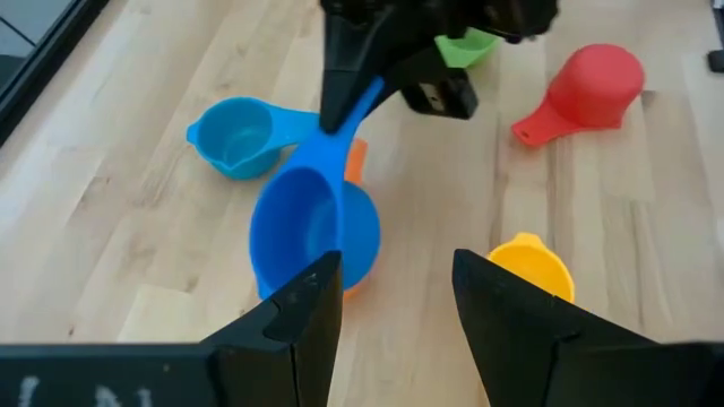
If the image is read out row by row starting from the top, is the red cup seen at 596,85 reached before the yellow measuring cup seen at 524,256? Yes.
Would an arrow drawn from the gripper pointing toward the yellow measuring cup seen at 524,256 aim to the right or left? Right.
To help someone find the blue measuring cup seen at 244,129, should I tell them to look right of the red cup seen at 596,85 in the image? No.
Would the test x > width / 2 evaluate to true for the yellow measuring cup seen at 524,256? Yes.
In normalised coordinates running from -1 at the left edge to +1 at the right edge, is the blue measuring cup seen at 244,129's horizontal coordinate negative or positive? Negative.
